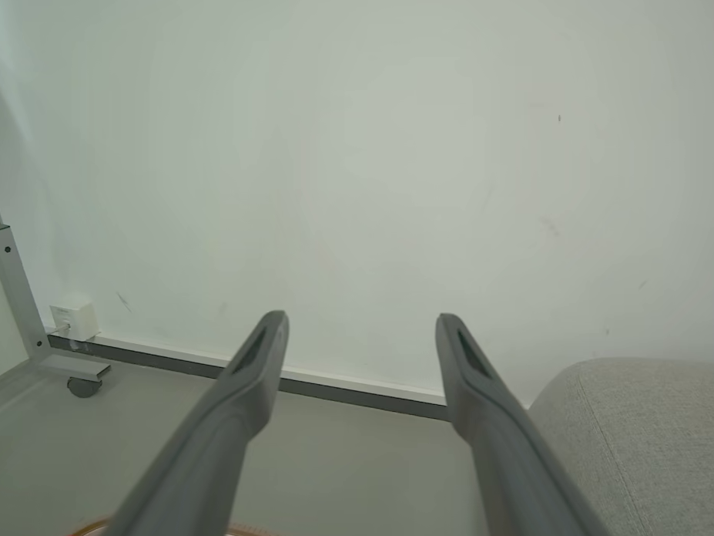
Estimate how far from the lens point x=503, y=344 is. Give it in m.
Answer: Roughly 0.688 m.
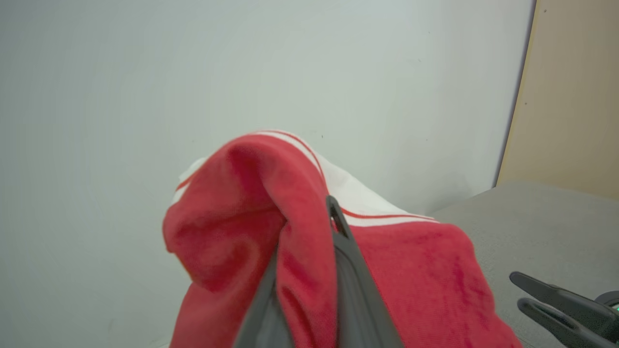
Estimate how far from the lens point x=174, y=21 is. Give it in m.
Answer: Roughly 0.460 m.
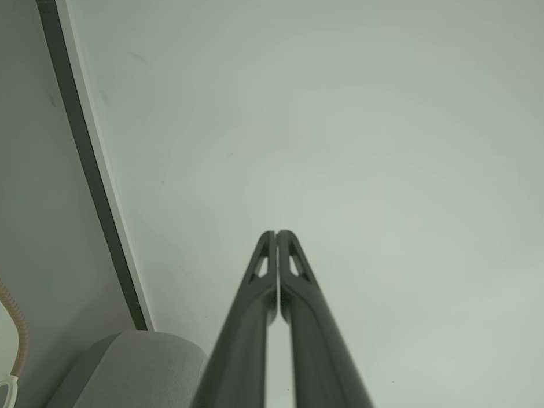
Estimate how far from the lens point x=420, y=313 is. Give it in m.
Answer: Roughly 0.875 m.
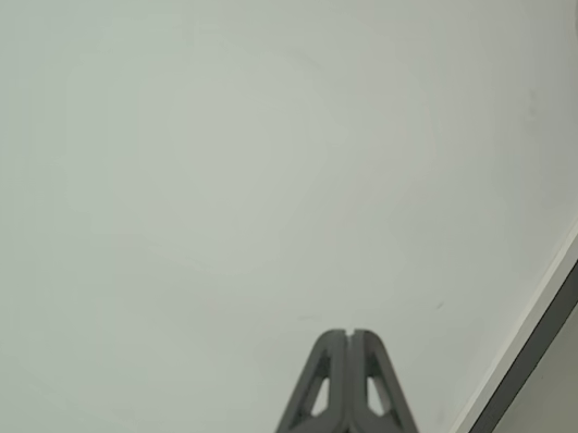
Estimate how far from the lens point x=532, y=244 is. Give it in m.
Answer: Roughly 0.678 m.
